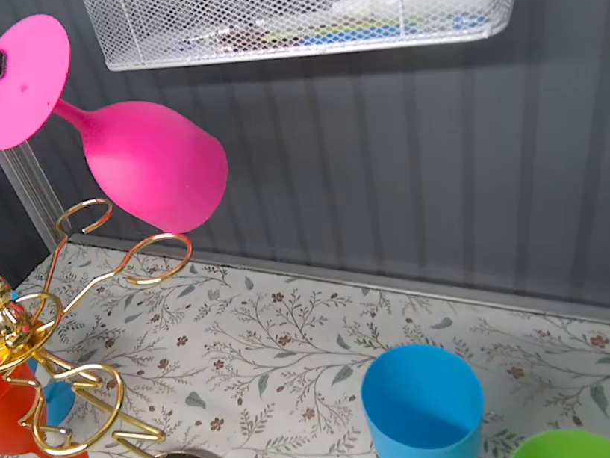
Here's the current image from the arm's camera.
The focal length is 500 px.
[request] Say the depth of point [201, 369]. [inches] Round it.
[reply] approximately 25 in
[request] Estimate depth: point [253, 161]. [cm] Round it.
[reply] approximately 70 cm
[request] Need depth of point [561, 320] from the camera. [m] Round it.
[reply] approximately 0.62 m
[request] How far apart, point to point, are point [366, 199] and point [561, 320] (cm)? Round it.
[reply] approximately 25 cm
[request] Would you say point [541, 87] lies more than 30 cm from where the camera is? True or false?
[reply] true
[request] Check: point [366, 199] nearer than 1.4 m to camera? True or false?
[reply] true
